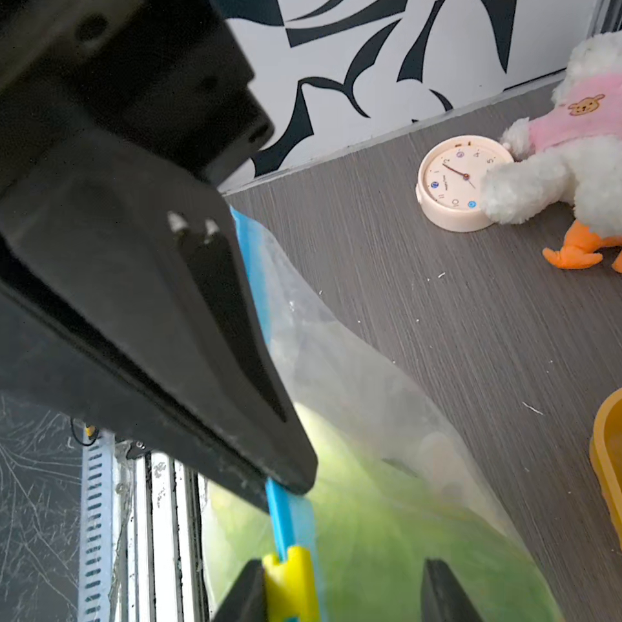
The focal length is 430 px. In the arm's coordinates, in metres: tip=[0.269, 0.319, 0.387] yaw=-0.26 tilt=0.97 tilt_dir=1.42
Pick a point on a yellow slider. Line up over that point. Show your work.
Yellow slider: at (292, 589)
Where the gripper would land: (419, 585)
Error right in the image ≈ -0.013 m
Error up in the image ≈ -0.001 m
Image right, in the arm's axes = (cos(yaw), sin(yaw)) = (cos(-0.26), sin(-0.26)) = (0.966, -0.257)
Image up, in the arm's axes = (-sin(yaw), cos(yaw)) = (0.257, 0.966)
Move = error right × image right + error up × image up = -0.013 × (0.966, -0.257) + (-0.001) × (0.257, 0.966) = (-0.013, 0.002) m
Target = tip + move = (0.269, 0.319) + (-0.013, 0.002) = (0.256, 0.321) m
Distance to move = √((-0.013)² + 0.002²) = 0.013 m
Lined up before moving (within 0.02 m)? 0.013 < 0.02, so yes
